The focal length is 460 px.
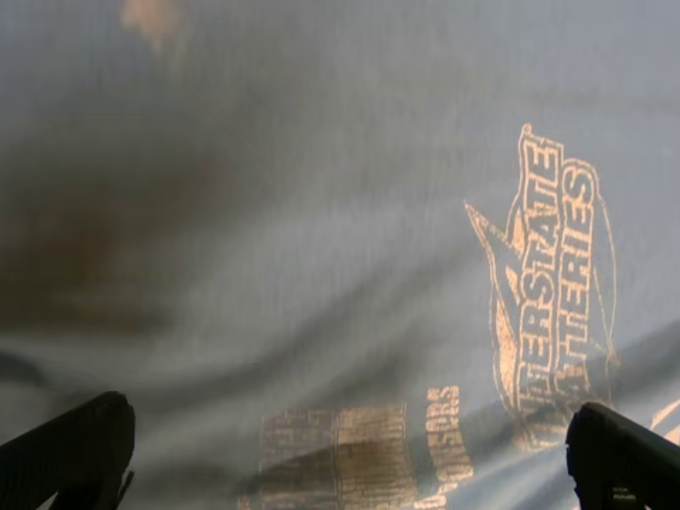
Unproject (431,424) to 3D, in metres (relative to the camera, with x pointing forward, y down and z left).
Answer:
(0.164, 0.061, -0.033)

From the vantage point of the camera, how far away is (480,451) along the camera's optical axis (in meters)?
0.170

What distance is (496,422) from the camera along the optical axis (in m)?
0.170

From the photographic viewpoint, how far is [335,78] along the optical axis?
14.0 cm

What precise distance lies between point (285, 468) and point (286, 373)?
3.3cm

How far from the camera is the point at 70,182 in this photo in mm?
127

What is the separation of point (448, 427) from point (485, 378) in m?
0.022

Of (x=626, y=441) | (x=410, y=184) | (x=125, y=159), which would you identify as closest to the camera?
(x=626, y=441)

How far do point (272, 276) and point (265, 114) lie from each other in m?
0.049

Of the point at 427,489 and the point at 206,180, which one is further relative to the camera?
the point at 427,489

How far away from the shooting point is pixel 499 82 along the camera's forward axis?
15.3 cm

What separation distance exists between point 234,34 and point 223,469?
0.133 meters

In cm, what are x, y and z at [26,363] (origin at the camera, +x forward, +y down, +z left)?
(13.0, 3.0, 8.8)

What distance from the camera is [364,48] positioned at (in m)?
0.141

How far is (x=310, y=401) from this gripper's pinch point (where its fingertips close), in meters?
0.060

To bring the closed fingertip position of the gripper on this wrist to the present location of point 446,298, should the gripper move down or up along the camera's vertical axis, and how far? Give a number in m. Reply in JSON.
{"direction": "up", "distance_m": 0.019}

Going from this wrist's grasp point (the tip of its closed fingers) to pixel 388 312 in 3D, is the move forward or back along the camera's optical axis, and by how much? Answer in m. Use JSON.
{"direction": "forward", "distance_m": 0.059}

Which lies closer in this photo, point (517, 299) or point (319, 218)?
point (319, 218)

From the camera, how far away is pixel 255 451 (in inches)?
5.89

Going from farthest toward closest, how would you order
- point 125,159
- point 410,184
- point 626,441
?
point 410,184 → point 125,159 → point 626,441

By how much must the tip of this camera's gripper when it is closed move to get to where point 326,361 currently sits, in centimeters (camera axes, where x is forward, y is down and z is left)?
(5.6, 0.1, 0.7)

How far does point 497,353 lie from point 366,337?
0.051 meters

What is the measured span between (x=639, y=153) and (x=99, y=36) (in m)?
0.185

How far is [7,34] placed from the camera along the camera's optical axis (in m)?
0.119

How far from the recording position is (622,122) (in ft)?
0.546

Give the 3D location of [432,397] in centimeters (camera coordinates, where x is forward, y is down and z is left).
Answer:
(16.2, 5.1, -3.3)
